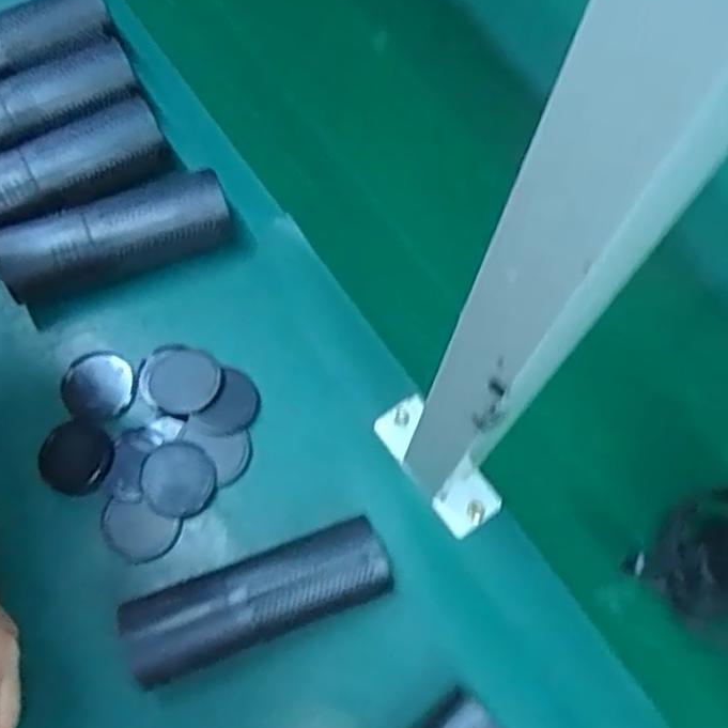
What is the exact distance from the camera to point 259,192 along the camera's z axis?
0.638m

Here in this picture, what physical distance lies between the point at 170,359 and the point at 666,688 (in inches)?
16.85

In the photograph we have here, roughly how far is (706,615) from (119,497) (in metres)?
0.395

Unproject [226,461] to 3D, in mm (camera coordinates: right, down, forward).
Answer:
(-96, 67, 550)

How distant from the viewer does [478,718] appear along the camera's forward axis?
1.533ft

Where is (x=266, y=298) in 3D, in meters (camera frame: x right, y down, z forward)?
(-0.073, -0.049, 0.601)

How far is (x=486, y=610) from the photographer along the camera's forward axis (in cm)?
53.3

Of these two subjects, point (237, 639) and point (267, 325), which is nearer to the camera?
point (237, 639)

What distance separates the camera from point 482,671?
52.0 centimetres

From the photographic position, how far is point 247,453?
0.556m

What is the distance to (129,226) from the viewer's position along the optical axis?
574 millimetres

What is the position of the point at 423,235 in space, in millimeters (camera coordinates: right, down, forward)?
(49, -105, 655)

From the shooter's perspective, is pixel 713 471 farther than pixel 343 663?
Yes

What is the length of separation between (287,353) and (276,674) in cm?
22.3

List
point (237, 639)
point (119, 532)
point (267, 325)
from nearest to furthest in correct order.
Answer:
1. point (237, 639)
2. point (119, 532)
3. point (267, 325)

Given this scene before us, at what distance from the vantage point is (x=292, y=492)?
55.4cm

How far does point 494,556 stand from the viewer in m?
0.543

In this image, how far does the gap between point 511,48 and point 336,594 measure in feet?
1.575

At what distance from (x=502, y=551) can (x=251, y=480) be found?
0.591 feet

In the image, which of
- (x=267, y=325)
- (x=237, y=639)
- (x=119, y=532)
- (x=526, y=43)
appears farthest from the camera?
(x=526, y=43)

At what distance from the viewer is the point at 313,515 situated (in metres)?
0.550

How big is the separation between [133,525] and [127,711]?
11.6cm

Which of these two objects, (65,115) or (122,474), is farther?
(65,115)
